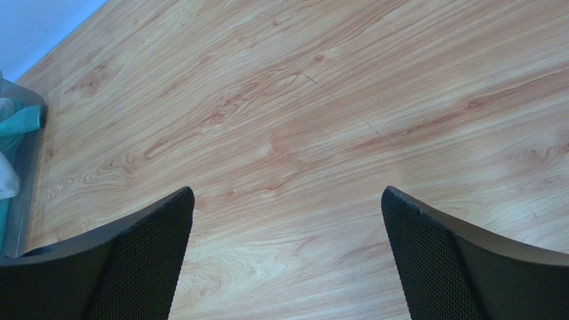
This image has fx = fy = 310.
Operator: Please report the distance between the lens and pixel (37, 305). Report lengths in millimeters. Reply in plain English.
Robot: In camera coordinates, pixel (37, 305) has a depth of 60 mm.
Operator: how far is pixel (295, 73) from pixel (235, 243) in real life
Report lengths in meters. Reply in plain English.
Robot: The real-world distance between pixel (235, 243) and pixel (295, 73) is approximately 0.203 m.
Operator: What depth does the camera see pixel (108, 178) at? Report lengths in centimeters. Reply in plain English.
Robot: Pixel (108, 178) sits 49.7 cm from the camera.
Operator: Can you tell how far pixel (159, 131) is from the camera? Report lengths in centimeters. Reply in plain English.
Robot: Looking through the camera, pixel (159, 131) is about 45.3 cm away.
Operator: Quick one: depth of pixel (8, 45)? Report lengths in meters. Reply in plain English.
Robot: Relative to the camera, pixel (8, 45) sits at a depth of 0.674 m.
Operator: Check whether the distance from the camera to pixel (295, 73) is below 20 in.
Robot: yes
